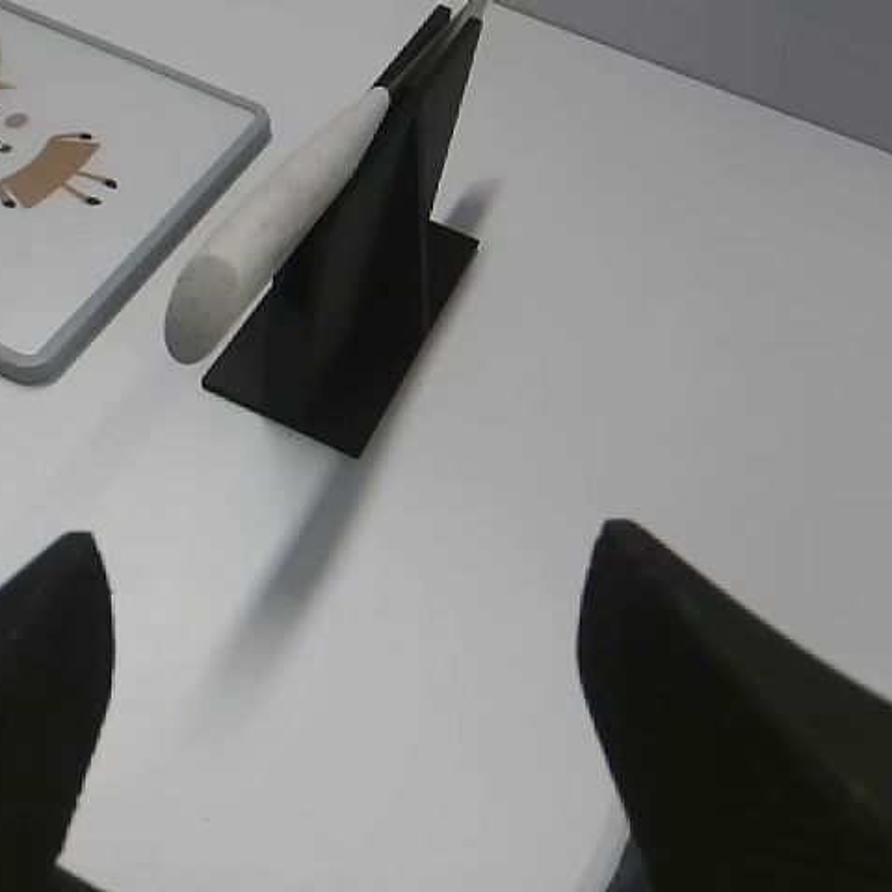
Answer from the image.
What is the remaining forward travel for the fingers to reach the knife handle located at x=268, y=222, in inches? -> 6.3
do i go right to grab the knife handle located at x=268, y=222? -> No.
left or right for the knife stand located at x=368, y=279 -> right
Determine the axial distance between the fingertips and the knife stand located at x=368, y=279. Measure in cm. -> 28.4
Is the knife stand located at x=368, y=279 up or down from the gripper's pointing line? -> down
